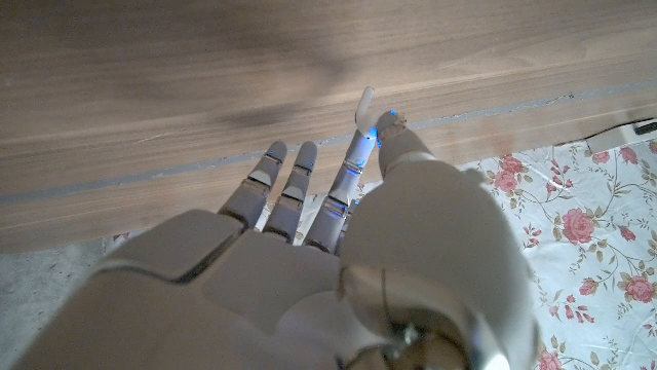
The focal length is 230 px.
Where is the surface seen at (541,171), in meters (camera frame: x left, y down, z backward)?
(-0.539, -0.052, -0.588)

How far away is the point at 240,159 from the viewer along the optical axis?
26.1 cm

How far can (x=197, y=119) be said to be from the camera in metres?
0.177

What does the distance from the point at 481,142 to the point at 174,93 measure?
467 mm

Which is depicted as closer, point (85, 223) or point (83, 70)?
point (83, 70)

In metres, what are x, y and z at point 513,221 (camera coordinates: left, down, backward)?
(-0.442, 0.064, -0.555)

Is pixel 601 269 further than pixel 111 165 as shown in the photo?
Yes

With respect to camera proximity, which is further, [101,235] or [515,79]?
[101,235]

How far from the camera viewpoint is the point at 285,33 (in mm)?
125

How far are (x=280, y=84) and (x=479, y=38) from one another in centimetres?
14.5

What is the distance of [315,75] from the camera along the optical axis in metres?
0.161

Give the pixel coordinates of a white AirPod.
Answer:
[363,103]

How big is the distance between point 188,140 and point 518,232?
690 mm

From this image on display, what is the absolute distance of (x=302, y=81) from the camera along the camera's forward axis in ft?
0.537

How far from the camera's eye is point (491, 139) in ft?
1.361

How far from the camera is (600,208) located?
1.892 ft

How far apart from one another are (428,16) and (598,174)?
792 mm

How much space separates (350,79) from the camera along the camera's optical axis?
0.173 m
